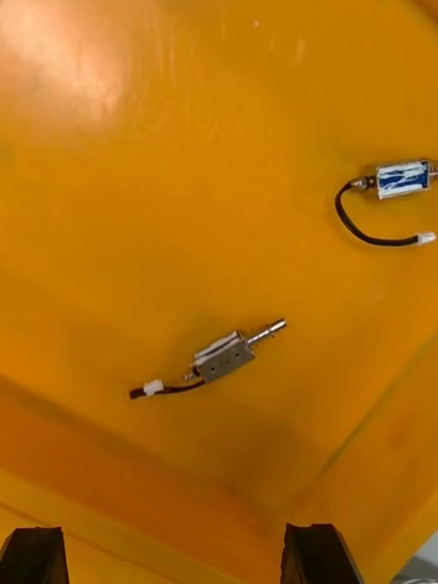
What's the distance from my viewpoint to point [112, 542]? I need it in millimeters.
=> Around 213 mm.
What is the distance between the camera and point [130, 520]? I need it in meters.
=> Around 0.220 m.
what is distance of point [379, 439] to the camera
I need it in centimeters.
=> Around 28.6 cm.
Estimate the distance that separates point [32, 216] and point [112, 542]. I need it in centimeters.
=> Around 15.8 cm.
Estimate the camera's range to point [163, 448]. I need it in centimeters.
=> Around 27.8 cm.
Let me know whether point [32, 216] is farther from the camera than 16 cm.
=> Yes.
